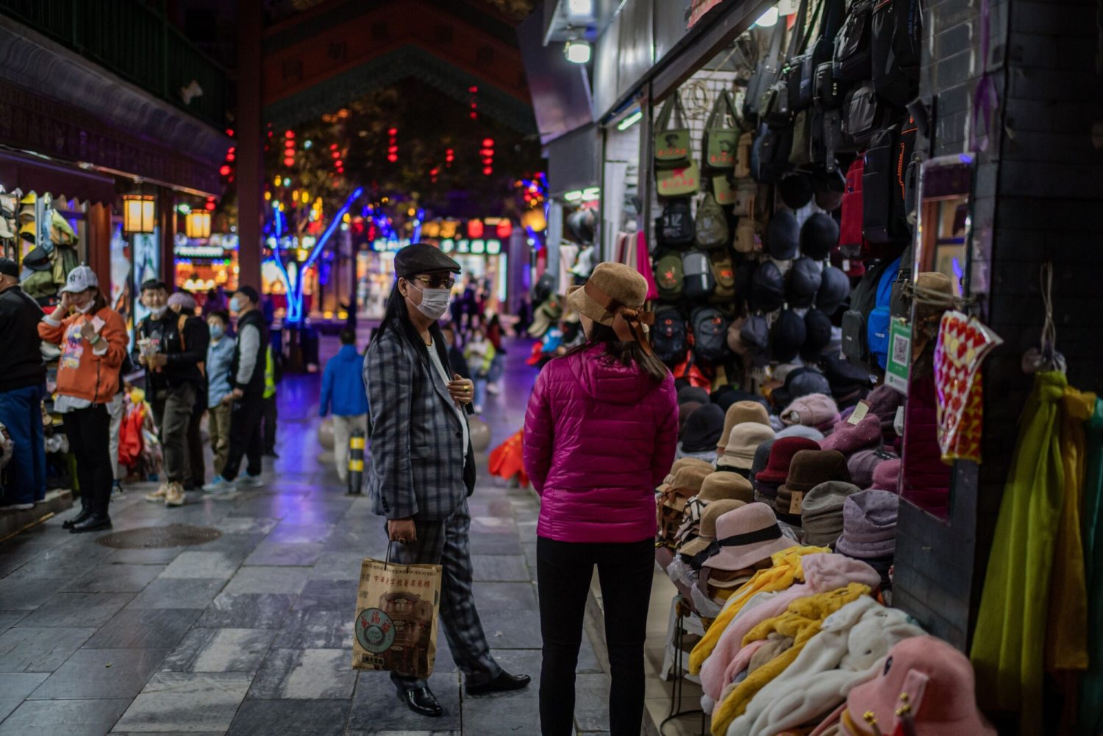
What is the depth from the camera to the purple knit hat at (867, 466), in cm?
466.4
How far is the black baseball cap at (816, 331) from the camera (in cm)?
771.1
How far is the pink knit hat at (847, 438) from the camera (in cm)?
491.4
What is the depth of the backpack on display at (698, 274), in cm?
775.0
